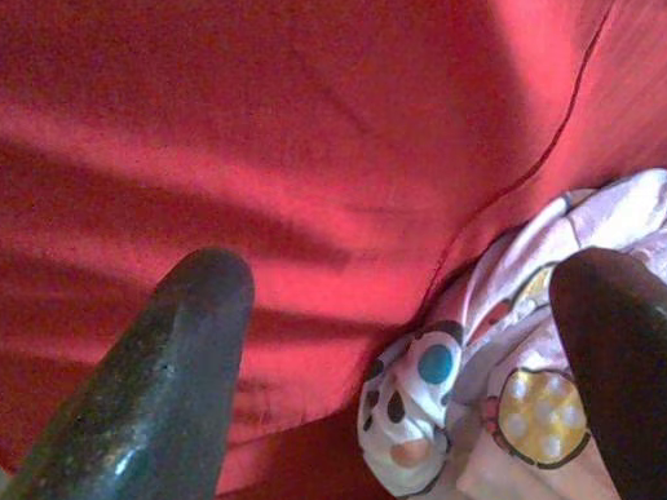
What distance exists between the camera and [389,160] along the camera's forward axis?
16.7 centimetres

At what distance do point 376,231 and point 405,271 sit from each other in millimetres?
73

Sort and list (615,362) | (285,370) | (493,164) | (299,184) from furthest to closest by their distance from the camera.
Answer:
(285,370)
(493,164)
(299,184)
(615,362)

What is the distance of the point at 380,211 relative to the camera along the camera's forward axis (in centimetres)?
19.2

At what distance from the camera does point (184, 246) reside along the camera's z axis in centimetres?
15.2

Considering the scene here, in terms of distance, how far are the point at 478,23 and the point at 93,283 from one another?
12.4cm

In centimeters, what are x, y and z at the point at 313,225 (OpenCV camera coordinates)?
(-0.7, -0.8, 17.5)

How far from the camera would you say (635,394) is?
0.232 ft

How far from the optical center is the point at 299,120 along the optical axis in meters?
0.134

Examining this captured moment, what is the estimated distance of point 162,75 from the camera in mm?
109

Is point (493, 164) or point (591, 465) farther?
point (591, 465)

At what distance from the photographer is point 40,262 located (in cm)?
13.6

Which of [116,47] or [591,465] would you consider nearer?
[116,47]

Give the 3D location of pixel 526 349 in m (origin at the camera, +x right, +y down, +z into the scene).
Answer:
(0.130, 0.067, 0.341)

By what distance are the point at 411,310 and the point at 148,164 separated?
242mm

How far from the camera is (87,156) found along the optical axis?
11.7 cm

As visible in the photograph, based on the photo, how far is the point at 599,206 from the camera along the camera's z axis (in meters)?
0.389

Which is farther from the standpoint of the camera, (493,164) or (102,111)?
(493,164)

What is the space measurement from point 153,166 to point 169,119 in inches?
0.54

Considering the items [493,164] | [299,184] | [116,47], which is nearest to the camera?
[116,47]

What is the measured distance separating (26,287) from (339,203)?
9.2 centimetres

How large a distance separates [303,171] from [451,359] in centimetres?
21.9

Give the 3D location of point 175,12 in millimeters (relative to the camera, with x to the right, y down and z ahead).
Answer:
(-30, -45, 99)
